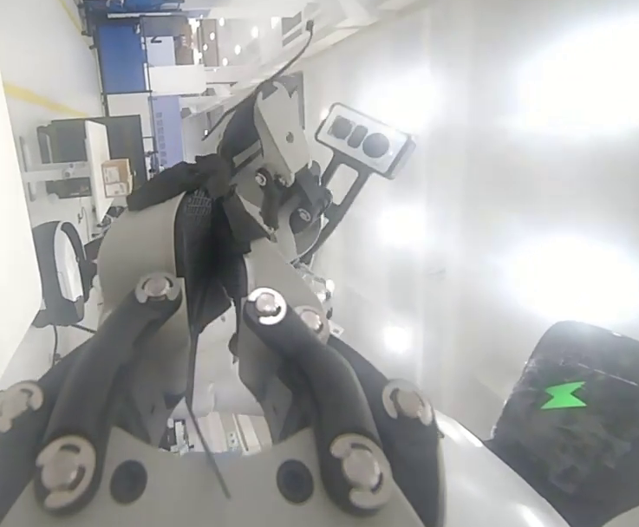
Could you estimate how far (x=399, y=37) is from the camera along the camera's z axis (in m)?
5.096

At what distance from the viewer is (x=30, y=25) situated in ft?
8.616

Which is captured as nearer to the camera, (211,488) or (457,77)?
(211,488)

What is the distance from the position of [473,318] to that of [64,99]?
526.2 centimetres

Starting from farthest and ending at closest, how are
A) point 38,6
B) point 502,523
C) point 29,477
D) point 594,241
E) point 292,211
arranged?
point 594,241
point 38,6
point 502,523
point 292,211
point 29,477

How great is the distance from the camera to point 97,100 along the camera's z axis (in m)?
5.237

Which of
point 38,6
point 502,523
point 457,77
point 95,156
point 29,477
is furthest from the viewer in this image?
point 457,77

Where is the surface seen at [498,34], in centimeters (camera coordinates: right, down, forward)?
(171.8, -233.6, 414.4)

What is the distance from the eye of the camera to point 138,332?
8.0cm

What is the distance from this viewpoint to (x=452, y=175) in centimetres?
493.4

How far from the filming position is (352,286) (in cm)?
661.9

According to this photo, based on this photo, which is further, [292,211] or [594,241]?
[594,241]

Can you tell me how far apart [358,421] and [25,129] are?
3.389 metres

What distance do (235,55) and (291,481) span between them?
7.978m

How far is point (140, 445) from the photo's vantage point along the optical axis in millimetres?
65

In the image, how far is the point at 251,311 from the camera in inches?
3.38

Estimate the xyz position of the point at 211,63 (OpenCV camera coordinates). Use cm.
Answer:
(-202.9, -378.2, 654.9)

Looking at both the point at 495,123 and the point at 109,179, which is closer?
the point at 109,179

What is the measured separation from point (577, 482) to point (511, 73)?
4.447m

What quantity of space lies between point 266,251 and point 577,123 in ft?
14.735

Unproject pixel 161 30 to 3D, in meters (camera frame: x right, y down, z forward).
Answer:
(-2.457, -3.679, 5.220)

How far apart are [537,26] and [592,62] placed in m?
0.597

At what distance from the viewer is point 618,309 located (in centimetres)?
403.6
